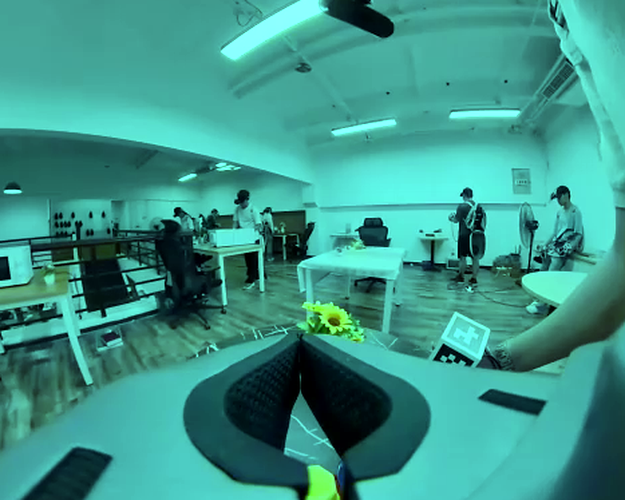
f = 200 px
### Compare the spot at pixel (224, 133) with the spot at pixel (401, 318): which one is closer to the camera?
The spot at pixel (401, 318).

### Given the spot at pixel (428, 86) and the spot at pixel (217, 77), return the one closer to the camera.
The spot at pixel (217, 77).

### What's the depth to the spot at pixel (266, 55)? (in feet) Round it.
7 feet.

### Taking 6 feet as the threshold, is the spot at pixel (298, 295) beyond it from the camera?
Yes.

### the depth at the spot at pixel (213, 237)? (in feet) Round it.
9 feet.

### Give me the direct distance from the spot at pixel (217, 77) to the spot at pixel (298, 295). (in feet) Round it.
13 feet.

